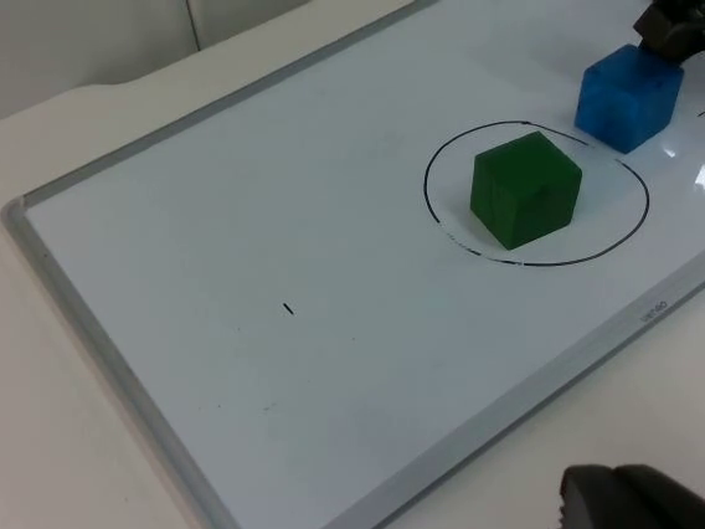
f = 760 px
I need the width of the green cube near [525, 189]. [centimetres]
It measures about 7.4 centimetres.
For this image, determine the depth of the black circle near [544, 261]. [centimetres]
50.7 centimetres or so.
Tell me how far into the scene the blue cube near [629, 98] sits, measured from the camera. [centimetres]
53.8 centimetres from the camera.
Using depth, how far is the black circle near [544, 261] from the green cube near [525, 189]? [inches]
It comes to 2.1 inches.
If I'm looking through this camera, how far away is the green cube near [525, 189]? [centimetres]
Roughly 48.2 centimetres from the viewpoint.
